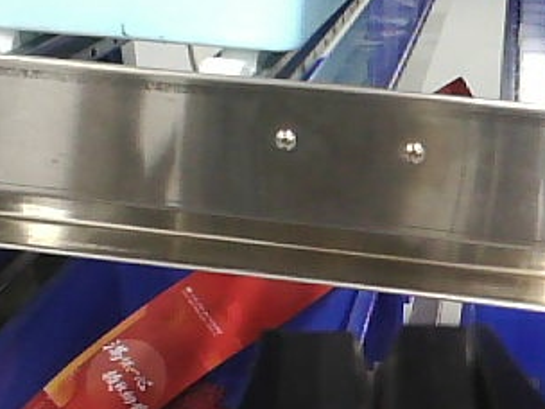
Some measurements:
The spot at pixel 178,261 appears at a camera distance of 40.2 cm.
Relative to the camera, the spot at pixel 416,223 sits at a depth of 36.5 cm.
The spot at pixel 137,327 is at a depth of 88.3 cm.
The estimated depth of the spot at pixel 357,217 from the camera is 37.2 cm.
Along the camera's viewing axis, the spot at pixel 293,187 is 37.3 cm out.
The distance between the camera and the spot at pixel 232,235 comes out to 39.1 cm.
